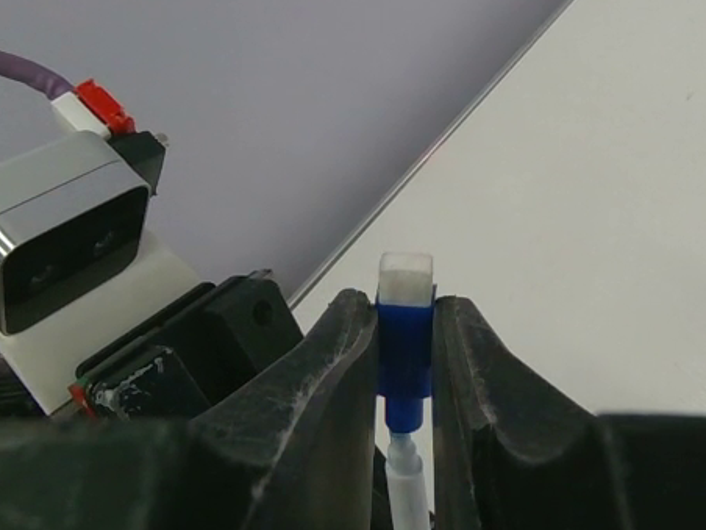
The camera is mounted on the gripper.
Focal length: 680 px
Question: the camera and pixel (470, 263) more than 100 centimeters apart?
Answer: No.

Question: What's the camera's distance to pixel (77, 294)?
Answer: The depth is 19.8 centimeters.

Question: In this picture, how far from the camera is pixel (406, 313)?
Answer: 13.6 centimeters or so.

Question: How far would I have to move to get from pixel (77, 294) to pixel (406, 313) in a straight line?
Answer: They're about 10.7 centimeters apart.

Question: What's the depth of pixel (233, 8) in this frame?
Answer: Depth: 59.4 centimeters.

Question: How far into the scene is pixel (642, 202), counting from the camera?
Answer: Estimated at 48.4 centimeters.

